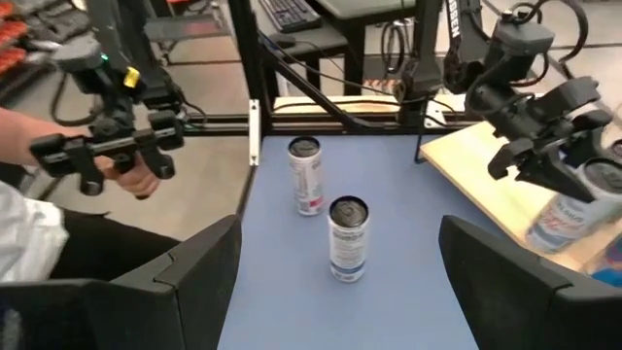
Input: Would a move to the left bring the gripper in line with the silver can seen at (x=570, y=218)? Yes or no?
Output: no
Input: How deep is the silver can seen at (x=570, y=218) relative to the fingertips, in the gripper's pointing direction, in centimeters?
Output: 26.8 cm
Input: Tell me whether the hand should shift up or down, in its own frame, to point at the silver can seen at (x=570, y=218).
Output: down
